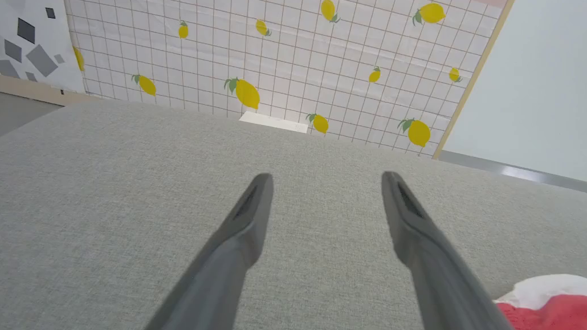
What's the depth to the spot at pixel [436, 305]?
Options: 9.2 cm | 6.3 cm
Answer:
6.3 cm
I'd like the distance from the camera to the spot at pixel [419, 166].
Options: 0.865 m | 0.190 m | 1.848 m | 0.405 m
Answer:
0.405 m
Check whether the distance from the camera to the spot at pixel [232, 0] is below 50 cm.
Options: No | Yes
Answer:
No
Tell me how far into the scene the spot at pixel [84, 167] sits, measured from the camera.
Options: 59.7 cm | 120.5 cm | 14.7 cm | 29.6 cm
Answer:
29.6 cm
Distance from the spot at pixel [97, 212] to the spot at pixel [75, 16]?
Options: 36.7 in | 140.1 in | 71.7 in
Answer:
36.7 in
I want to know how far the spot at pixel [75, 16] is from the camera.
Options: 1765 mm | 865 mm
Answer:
865 mm
